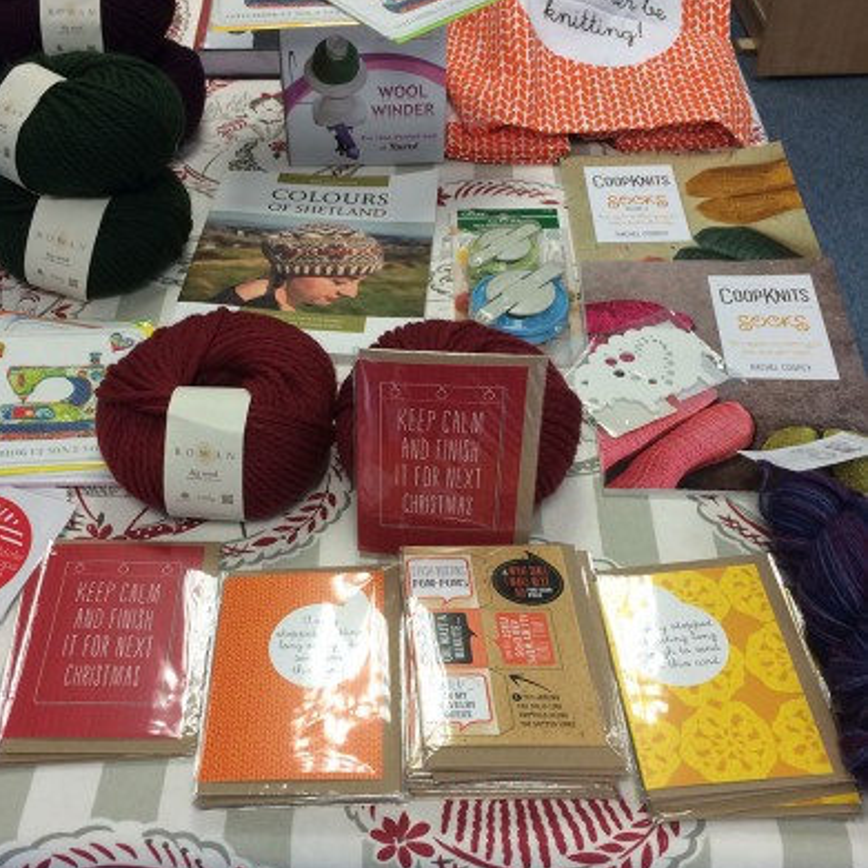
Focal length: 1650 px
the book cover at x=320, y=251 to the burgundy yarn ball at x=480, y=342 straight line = 0.25 m
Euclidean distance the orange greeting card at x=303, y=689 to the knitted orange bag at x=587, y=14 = 0.74 m
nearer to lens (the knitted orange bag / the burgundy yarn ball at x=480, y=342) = the burgundy yarn ball
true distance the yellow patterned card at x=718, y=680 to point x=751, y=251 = 0.42 m
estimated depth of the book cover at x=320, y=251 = 1.30 m
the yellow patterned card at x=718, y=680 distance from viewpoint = 1.00 m
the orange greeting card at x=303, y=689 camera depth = 1.00 m
